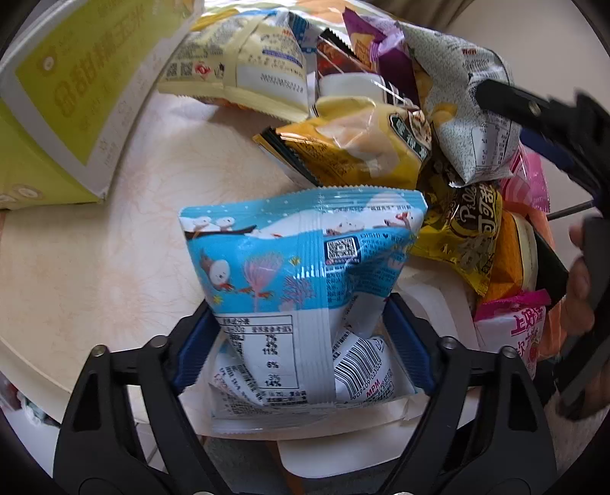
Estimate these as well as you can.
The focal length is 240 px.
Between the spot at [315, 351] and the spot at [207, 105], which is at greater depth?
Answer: spot at [207, 105]
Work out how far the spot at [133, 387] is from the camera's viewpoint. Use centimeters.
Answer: 9.5
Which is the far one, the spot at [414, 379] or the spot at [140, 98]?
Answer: spot at [140, 98]
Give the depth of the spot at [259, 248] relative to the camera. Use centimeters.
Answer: 7.4
